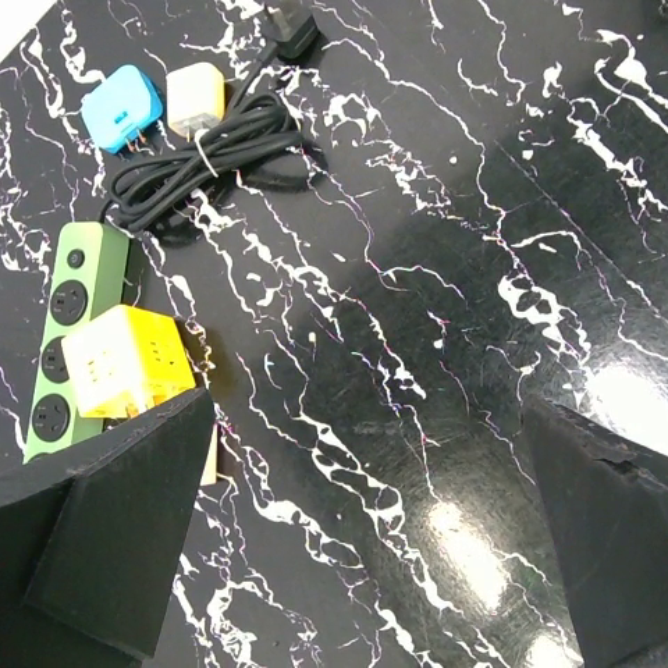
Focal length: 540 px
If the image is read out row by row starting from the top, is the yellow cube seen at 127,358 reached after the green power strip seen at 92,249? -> yes
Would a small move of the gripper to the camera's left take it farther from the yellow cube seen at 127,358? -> no
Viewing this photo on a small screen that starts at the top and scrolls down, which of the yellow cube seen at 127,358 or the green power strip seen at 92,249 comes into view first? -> the green power strip
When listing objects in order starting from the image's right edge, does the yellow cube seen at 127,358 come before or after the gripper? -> after
